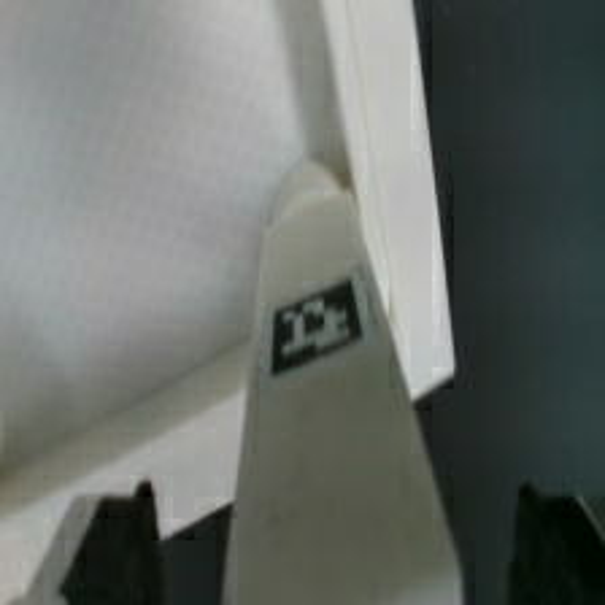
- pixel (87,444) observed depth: 19.2 centimeters
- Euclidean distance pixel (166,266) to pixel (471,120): 13.6 centimeters
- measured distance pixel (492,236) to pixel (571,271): 4.2 centimeters
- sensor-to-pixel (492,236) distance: 19.6 centimeters
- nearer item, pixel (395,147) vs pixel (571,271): pixel (395,147)
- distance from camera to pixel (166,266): 18.4 centimeters
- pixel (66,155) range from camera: 17.1 centimeters
